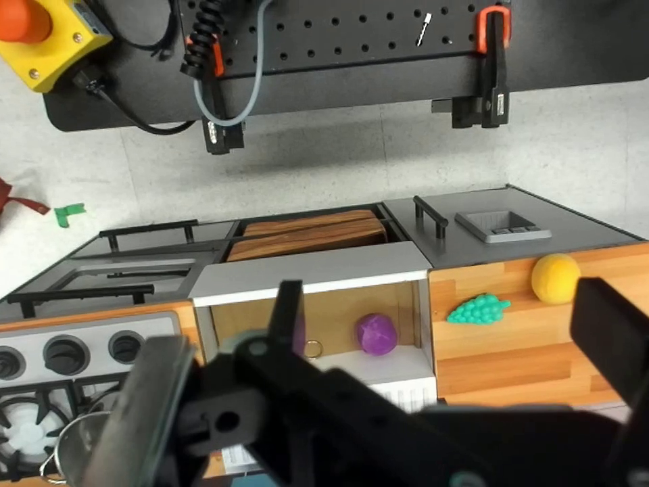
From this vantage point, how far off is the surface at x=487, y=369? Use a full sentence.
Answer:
The range from the camera to the surface at x=487, y=369 is 0.726 metres.
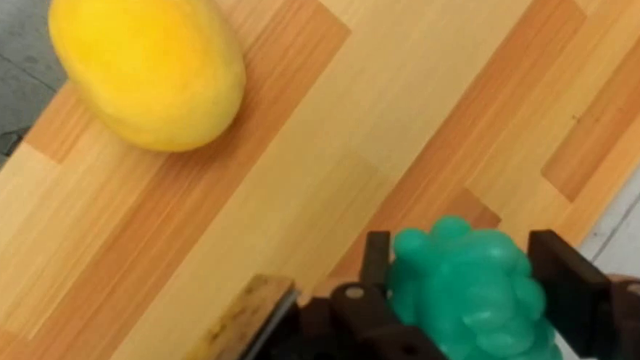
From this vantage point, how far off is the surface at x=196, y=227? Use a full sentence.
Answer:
The range from the camera to the surface at x=196, y=227 is 0.240 metres.
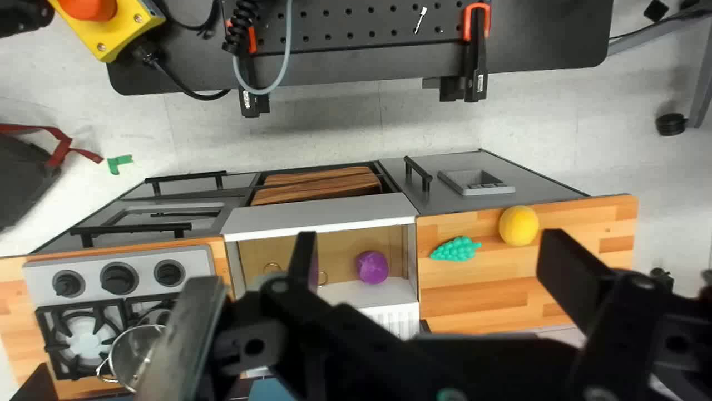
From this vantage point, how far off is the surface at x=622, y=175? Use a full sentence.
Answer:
The range from the camera to the surface at x=622, y=175 is 1.397 metres.
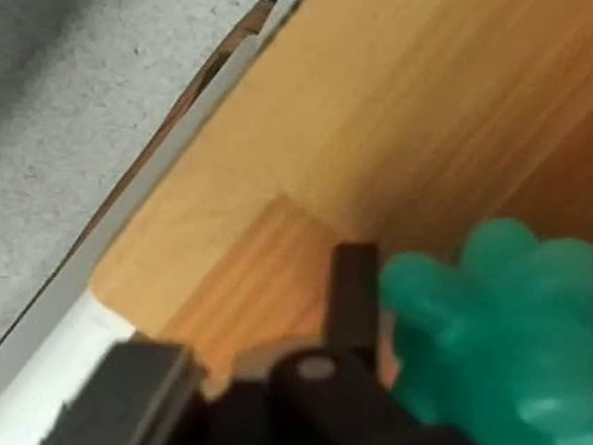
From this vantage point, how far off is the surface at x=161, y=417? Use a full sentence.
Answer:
The range from the camera to the surface at x=161, y=417 is 0.112 metres.
